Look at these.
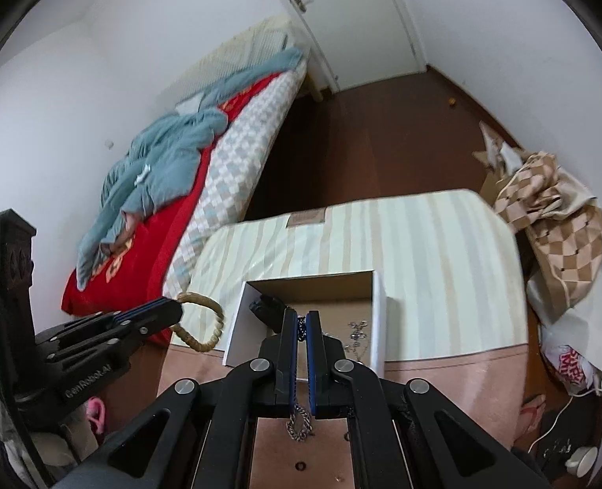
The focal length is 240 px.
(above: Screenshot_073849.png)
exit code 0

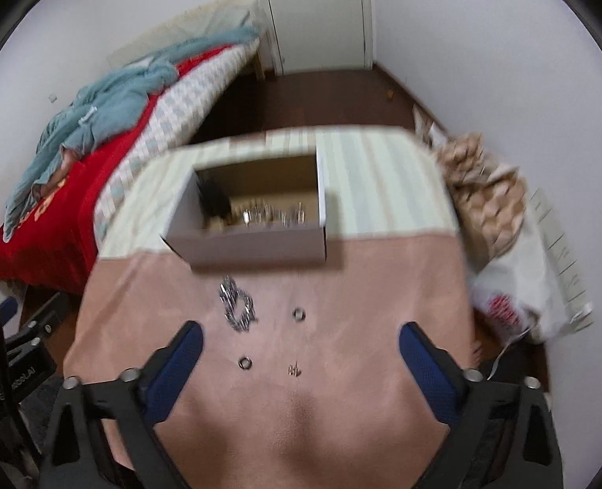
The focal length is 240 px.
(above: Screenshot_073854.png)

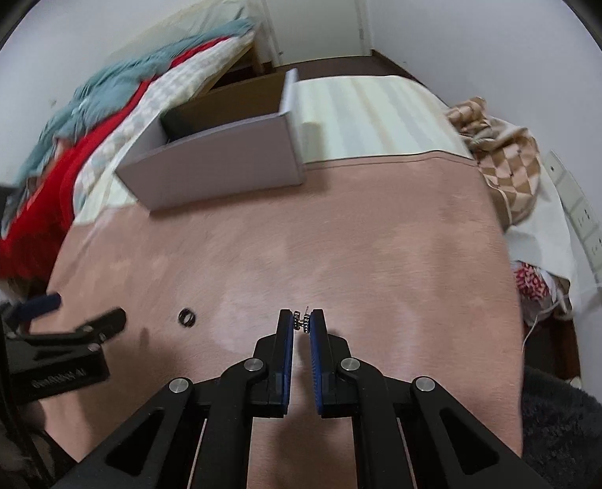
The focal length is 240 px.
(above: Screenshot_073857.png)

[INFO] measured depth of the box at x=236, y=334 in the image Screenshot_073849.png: 11.3 inches
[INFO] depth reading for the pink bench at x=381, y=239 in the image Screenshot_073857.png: 6.5 inches
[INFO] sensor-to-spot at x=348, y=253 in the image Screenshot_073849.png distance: 14.2 inches
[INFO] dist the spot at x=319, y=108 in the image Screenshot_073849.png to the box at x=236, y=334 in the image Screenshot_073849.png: 80.1 inches
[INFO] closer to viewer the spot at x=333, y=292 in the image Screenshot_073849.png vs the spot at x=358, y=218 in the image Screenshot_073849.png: the spot at x=333, y=292 in the image Screenshot_073849.png
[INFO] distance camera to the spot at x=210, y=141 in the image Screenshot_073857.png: 6.5 inches
